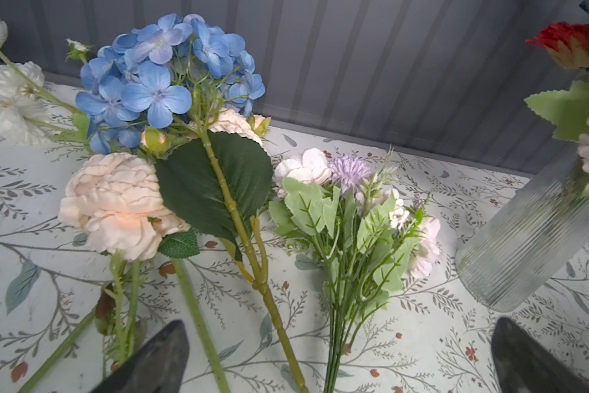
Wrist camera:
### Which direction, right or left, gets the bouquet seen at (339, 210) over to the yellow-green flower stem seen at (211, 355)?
Left

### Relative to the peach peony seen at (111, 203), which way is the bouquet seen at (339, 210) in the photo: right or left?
Right

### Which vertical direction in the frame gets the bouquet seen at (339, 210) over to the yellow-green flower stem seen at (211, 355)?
Down

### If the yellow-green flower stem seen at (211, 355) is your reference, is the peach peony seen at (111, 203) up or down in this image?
Up

